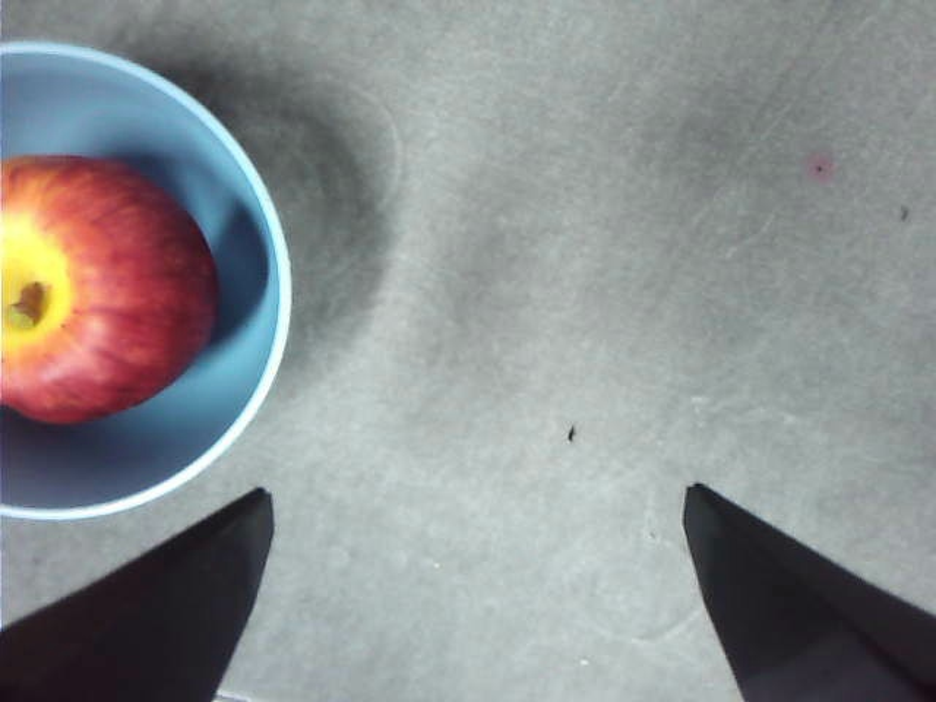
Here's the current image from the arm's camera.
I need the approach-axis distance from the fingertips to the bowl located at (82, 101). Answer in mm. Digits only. 97
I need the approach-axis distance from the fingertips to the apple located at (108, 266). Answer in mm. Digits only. 52
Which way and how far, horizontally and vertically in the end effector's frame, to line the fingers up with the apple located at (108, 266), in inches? left: 3.6, up: 1.3
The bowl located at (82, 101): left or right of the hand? left
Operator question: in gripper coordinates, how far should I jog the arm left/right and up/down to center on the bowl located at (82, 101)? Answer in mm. left: 114, up: 70
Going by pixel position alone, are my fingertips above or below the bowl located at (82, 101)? below
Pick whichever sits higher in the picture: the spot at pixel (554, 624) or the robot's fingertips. the robot's fingertips
